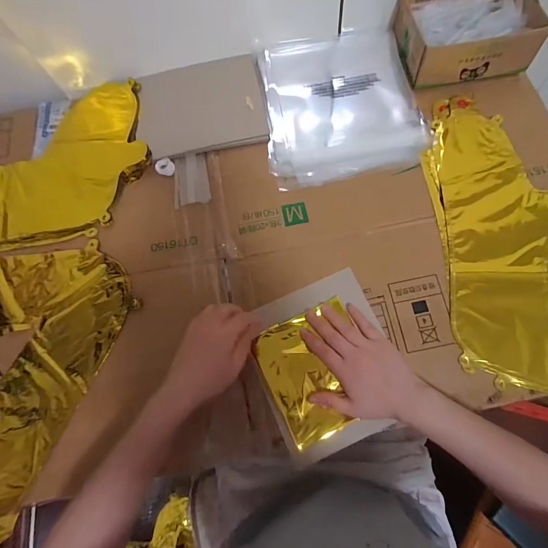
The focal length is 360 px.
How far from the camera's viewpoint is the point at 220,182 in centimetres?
52.0

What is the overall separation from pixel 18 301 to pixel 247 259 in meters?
0.305

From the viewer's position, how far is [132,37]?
0.556m

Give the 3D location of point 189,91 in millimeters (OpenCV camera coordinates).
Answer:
(-140, -306, 607)

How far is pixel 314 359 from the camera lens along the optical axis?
433mm

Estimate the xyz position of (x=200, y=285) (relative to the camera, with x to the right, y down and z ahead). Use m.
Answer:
(-0.096, 0.016, 0.475)

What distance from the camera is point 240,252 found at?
481 millimetres

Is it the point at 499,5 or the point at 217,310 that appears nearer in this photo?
the point at 217,310

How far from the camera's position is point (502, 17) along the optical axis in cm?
49.6

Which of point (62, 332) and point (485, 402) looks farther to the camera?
point (62, 332)

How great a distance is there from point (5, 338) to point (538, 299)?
2.237 ft

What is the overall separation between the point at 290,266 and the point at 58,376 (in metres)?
0.319

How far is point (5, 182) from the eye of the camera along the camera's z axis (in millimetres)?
554

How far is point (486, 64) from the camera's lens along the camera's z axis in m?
0.509

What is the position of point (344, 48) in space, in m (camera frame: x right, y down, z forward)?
(0.123, -0.394, 0.617)

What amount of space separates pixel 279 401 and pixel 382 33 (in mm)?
601

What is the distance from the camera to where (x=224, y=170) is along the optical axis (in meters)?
0.524

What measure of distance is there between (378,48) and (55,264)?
612 millimetres

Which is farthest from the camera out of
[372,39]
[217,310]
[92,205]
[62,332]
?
[372,39]

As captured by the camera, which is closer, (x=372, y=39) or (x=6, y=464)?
(x=6, y=464)

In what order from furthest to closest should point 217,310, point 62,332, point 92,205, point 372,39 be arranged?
1. point 372,39
2. point 92,205
3. point 62,332
4. point 217,310

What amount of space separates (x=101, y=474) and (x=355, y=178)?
45.5 centimetres

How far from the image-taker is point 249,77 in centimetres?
60.1
